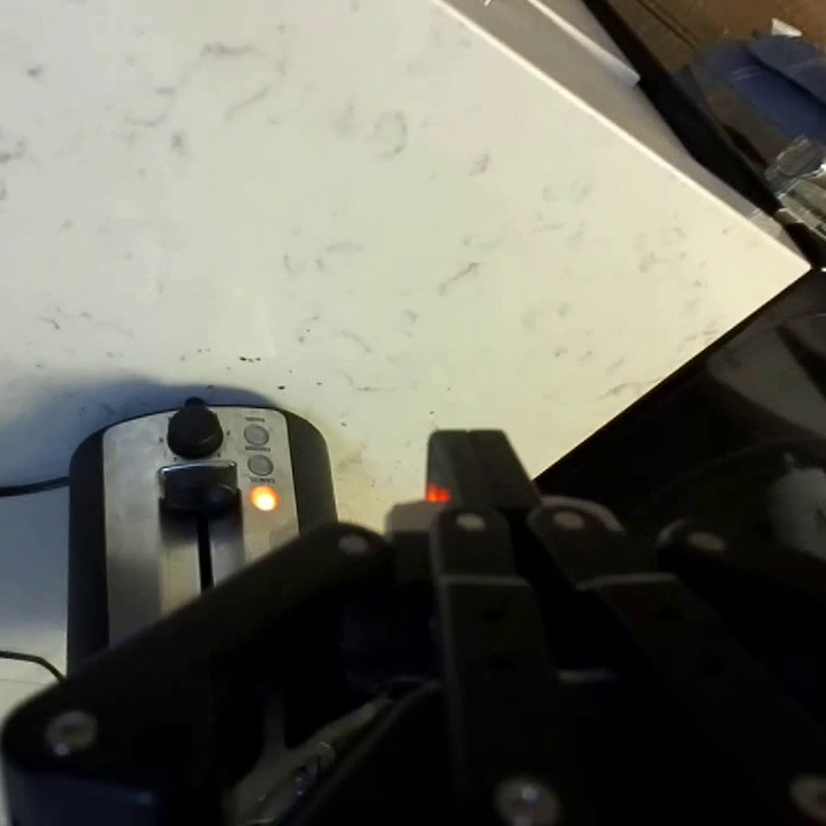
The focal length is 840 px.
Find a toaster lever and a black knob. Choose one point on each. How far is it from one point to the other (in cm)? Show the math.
Toaster lever: pixel (200, 490), depth ~ 42.8 cm
Black knob: pixel (194, 433), depth ~ 43.0 cm
Difference across the image ~ 2.9 cm
Depth difference = 43.0 - 42.8 = 0.2 cm
Distance = sqrt(difference across the image**2 + depth difference**2) = sqrt(2.9**2 + 0.2**2) = 2.9 cm
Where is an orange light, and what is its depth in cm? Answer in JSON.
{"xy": [264, 498], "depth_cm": 42.8}
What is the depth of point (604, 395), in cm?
53.7
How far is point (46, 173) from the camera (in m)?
0.357
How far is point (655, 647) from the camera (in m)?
0.091
